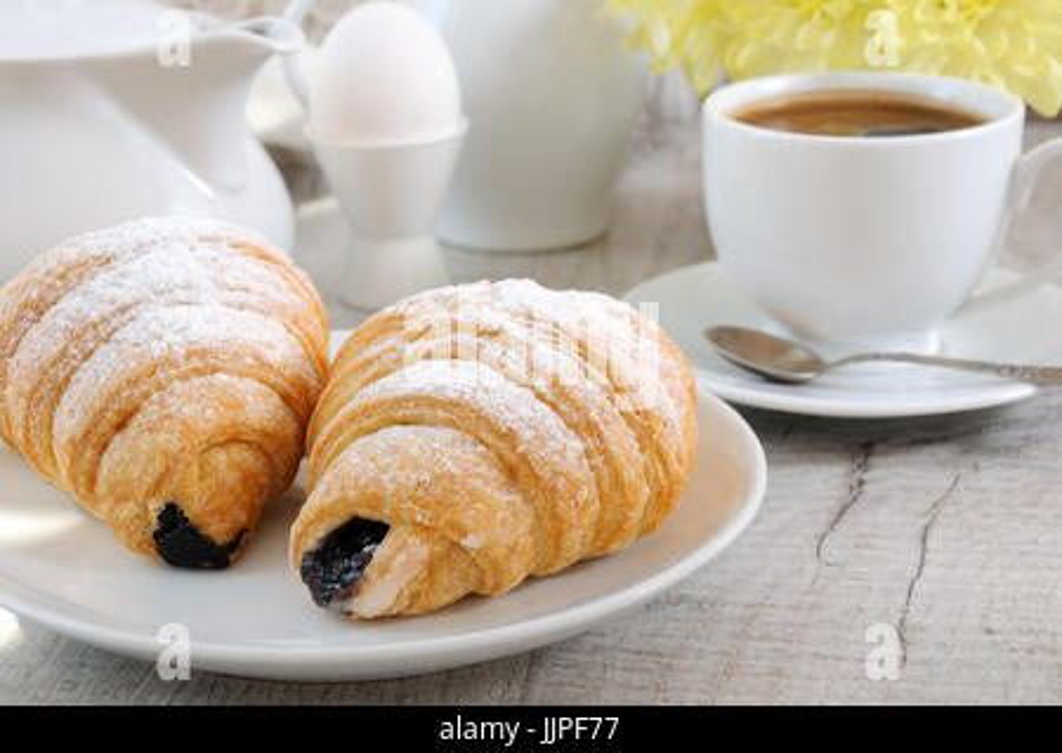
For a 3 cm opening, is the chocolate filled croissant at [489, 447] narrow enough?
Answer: no
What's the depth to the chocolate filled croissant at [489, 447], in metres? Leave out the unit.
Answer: 0.489
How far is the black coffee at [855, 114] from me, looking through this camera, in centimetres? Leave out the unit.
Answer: 64.8
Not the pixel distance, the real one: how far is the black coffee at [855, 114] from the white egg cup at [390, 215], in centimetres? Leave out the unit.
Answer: 16.0
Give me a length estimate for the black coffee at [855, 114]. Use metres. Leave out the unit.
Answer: 0.078
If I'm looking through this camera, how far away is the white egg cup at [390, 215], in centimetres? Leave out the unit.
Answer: 70.2
